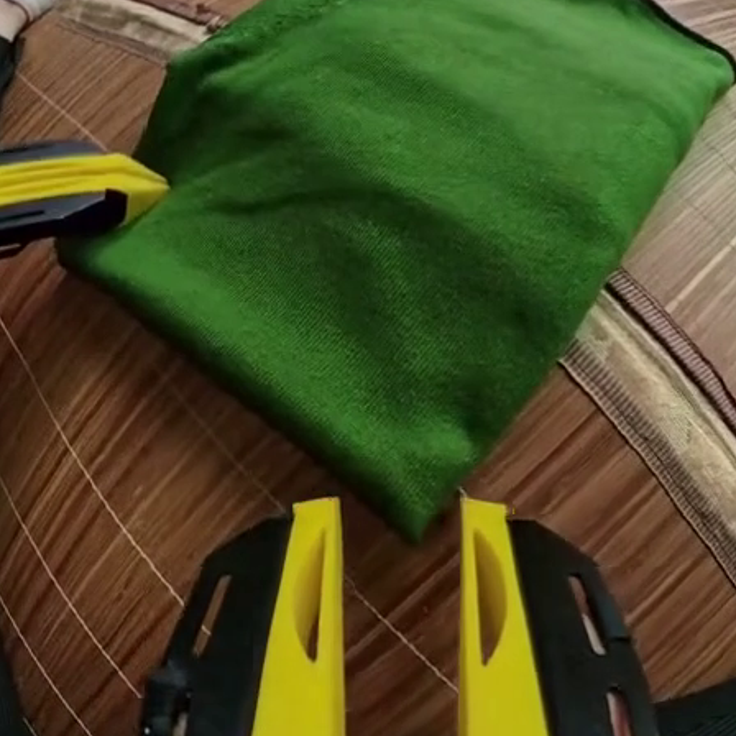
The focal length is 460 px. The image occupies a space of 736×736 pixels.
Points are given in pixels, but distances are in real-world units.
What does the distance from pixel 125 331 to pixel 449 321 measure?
16.2cm

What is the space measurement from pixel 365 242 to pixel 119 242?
0.409 ft

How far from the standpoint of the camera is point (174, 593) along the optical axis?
18.4 cm

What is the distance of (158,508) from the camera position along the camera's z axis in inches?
7.69

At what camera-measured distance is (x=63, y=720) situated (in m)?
0.177

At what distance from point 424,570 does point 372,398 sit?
73 mm

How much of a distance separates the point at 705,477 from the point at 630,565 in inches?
2.22

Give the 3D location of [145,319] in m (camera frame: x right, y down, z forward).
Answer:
(-0.098, -0.026, 0.197)

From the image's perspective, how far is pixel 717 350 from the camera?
0.624 ft

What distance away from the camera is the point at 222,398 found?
0.667 ft

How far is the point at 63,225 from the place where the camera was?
0.189 metres

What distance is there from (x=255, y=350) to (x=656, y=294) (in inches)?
7.29

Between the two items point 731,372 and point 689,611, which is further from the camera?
point 731,372

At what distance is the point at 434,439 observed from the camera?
0.168 meters

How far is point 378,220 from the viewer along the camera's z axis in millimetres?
185

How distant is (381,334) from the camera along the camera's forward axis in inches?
7.06

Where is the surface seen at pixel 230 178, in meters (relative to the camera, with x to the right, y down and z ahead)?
(-0.064, -0.092, 0.212)

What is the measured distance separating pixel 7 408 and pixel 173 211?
0.507 feet

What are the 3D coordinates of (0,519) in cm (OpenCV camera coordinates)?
(-22.4, 7.1, 21.8)
